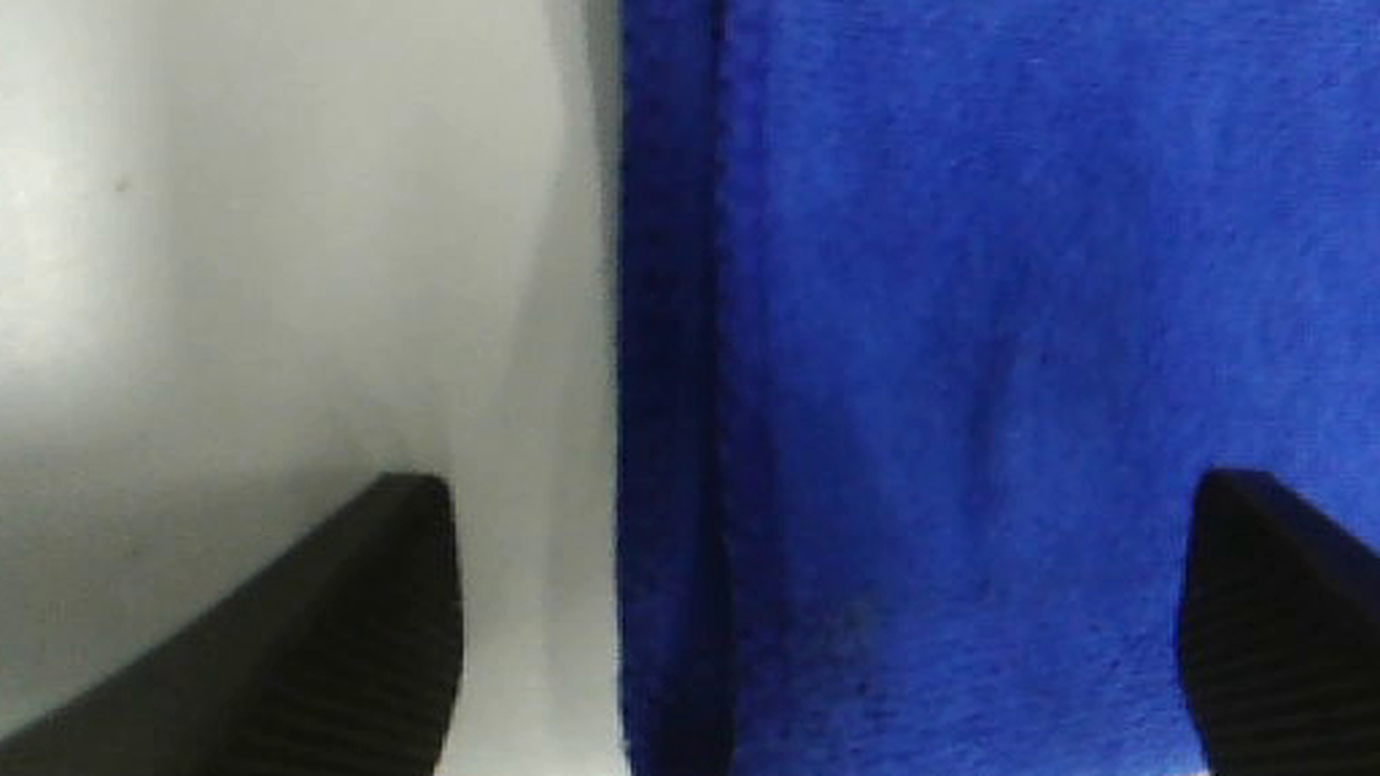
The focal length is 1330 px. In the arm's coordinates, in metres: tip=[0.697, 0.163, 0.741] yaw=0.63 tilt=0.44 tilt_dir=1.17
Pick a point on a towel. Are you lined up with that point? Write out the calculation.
Towel: pixel (1154, 33)
Going straight down, the gripper lands at: (802, 555)
Gap right in the picture ≈ 0.045 m
Gap up in the picture ≈ 0.049 m
Picture right, in the arm's axes = (cos(yaw), sin(yaw)) = (cos(0.63), sin(0.63)) = (0.808, 0.589)
Picture up, in the arm's axes = (-sin(yaw), cos(yaw)) = (-0.589, 0.808)
Move = gap right × picture right + gap up × picture up = 0.045 × (0.808, 0.589) + 0.049 × (-0.589, 0.808) = (0.007, 0.066) m
New position = tip + move = (0.697, 0.163) + (0.007, 0.066) = (0.704, 0.229) m
Length of the move = √(0.007² + 0.066²) = 0.066 m
Lined up (within 0.02 m)? 0.066 ≥ 0.02, so no
